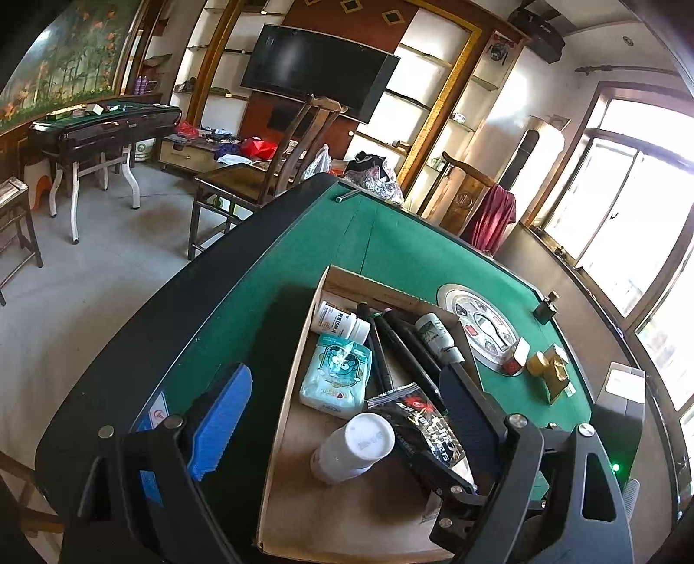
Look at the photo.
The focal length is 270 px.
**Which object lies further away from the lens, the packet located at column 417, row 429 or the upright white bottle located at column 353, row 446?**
the packet

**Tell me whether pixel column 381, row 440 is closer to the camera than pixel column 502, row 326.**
yes

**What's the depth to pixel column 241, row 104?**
approximately 1960 mm

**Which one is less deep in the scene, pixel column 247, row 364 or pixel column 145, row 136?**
pixel column 247, row 364

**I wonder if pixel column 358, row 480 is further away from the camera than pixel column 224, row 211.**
no

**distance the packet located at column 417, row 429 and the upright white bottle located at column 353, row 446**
approximately 86 mm

